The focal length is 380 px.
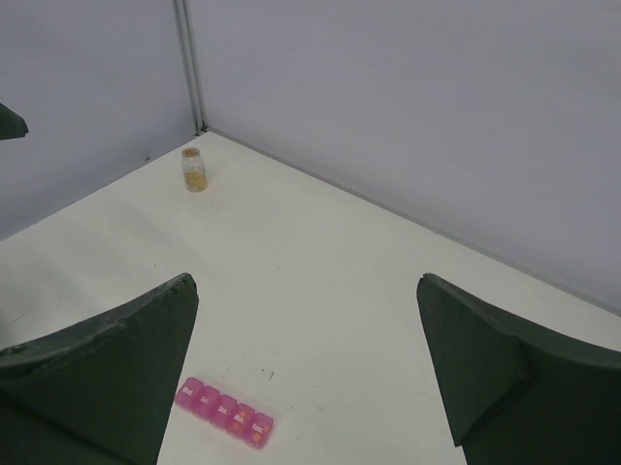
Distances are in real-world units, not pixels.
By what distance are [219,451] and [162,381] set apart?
0.464 m

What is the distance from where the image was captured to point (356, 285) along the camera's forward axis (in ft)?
2.329

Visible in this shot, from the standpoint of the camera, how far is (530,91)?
600 millimetres

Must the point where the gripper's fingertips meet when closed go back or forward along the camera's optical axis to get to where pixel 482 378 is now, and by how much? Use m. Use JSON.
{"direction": "back", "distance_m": 0.055}

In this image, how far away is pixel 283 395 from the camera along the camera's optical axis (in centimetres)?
55.7

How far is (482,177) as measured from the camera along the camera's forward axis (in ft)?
2.379

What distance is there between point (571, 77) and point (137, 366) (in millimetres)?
690

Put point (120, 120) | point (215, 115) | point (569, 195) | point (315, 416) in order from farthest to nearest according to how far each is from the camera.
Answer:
point (215, 115) → point (120, 120) → point (569, 195) → point (315, 416)

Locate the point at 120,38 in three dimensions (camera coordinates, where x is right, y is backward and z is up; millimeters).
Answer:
(-431, -842, 444)

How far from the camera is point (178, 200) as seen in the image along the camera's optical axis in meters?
0.860

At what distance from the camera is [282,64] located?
84.7 cm

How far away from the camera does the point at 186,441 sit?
506 mm

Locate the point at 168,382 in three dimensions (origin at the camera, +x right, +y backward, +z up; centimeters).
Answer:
(-4.5, -11.8, -4.6)

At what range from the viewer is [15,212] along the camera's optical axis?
2.684 feet

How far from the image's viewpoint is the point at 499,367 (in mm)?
86

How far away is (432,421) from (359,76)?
63.2 centimetres

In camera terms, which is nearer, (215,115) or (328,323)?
(328,323)

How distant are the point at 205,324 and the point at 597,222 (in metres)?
0.699

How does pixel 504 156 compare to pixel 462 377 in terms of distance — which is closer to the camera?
pixel 462 377

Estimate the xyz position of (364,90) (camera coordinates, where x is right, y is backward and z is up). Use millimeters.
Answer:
(107, -766, 295)

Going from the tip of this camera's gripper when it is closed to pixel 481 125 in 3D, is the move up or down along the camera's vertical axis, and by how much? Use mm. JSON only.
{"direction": "up", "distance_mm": 215}

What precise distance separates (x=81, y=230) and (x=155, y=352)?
0.799 meters

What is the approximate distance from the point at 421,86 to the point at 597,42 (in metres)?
0.261

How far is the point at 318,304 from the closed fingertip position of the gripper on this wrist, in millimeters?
537

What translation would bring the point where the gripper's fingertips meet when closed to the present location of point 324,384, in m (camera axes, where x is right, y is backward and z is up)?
(0.021, -0.423, -0.209)

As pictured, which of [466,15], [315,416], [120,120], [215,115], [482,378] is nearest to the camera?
[482,378]

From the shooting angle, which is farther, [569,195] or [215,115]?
[215,115]
